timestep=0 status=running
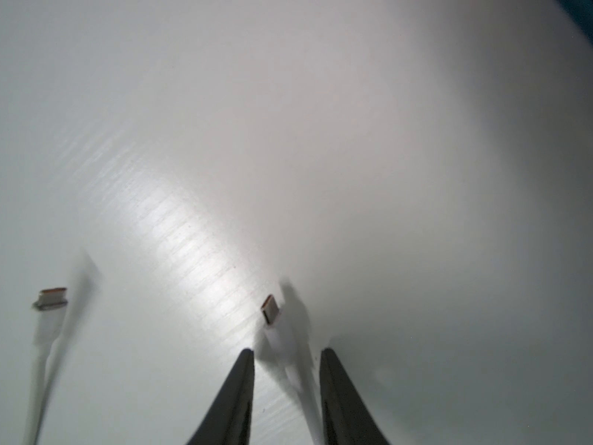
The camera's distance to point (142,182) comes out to 10cm.
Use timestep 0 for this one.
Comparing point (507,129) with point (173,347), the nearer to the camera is point (507,129).
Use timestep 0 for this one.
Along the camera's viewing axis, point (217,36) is 9cm out.
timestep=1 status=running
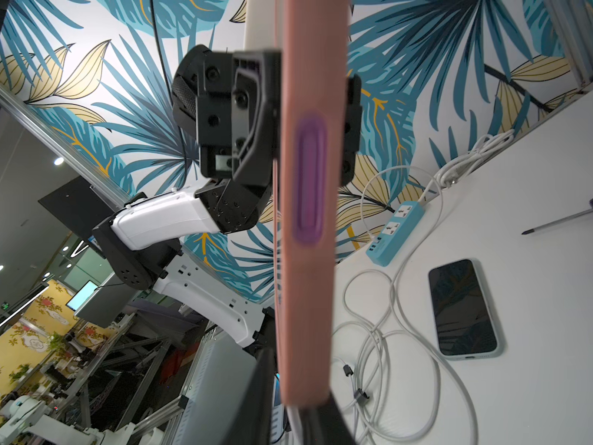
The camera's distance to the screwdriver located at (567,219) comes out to 37cm.
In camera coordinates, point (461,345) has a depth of 35cm.
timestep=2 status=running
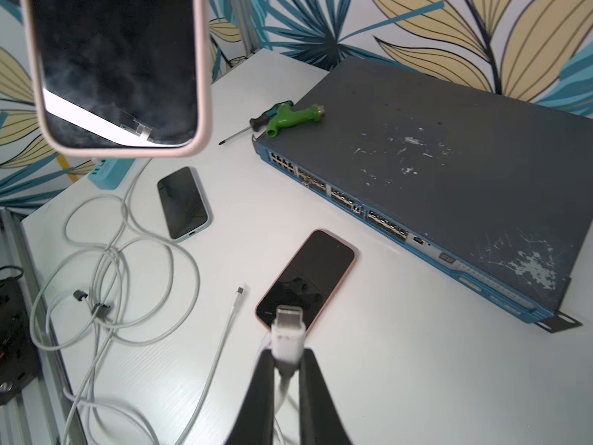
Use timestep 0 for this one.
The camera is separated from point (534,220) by 8cm.
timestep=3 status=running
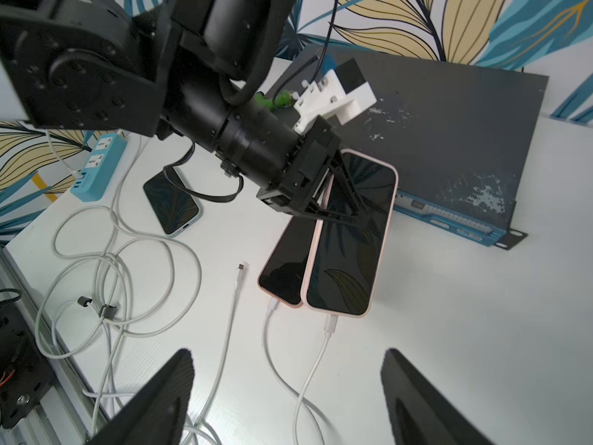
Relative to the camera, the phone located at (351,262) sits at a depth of 25cm.
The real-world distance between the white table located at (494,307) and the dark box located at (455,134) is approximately 23cm.
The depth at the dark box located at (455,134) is 38cm.
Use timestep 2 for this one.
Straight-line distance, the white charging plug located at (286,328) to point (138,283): 39cm.
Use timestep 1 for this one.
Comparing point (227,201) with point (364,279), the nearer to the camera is point (227,201).
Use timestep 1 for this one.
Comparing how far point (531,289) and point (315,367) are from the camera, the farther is point (531,289).
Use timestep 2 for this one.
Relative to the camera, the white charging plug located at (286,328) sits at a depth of 9cm.
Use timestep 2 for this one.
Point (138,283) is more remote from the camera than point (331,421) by 32cm.
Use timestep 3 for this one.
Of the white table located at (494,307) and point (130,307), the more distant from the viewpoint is point (130,307).
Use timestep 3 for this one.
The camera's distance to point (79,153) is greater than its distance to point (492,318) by 29cm.
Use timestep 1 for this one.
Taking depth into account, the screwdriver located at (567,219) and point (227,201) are 47cm apart.
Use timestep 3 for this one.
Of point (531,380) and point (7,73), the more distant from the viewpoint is point (531,380).
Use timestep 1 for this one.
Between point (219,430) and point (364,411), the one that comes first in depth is point (364,411).
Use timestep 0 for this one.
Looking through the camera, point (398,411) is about 10cm away.
